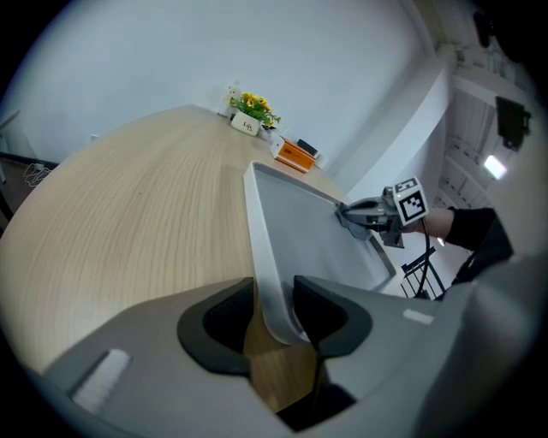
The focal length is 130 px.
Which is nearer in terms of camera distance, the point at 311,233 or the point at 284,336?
the point at 284,336

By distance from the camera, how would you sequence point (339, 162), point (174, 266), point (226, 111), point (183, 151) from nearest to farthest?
1. point (174, 266)
2. point (183, 151)
3. point (226, 111)
4. point (339, 162)

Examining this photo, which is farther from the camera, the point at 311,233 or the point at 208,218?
the point at 311,233

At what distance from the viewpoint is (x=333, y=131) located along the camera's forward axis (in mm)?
864

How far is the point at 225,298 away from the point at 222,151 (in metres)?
0.291

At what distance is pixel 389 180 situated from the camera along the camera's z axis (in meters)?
1.062

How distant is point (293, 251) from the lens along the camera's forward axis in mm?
149

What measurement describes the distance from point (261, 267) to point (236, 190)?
126 millimetres

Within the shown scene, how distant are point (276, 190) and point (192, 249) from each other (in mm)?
170

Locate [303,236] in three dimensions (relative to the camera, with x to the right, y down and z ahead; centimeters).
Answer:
(4.1, 2.8, 18.0)

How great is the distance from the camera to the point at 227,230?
5.13 inches

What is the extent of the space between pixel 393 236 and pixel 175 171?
442 mm

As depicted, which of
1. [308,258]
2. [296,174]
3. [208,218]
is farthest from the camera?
[296,174]

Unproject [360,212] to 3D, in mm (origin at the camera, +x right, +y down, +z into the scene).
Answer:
(201, -11, 271)

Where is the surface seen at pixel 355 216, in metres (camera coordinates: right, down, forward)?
(0.193, -0.003, 0.277)

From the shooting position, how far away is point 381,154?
0.845m

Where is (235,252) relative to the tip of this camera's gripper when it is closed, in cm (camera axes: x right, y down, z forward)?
(-4.6, -1.9, 0.8)

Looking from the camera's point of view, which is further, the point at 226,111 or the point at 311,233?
the point at 226,111

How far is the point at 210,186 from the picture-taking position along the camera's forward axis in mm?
163

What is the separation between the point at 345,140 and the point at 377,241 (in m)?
1.017

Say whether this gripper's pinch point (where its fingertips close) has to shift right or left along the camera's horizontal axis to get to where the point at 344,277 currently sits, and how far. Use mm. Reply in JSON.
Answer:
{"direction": "right", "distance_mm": 85}

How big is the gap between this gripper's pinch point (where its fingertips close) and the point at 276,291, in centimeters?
1.9

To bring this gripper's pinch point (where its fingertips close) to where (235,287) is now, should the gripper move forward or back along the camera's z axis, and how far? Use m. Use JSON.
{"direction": "back", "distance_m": 0.032}

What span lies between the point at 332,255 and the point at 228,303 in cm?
15.4

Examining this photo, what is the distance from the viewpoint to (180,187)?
5.24 inches

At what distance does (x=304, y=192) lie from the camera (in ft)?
0.984

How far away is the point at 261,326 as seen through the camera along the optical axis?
8.2 centimetres
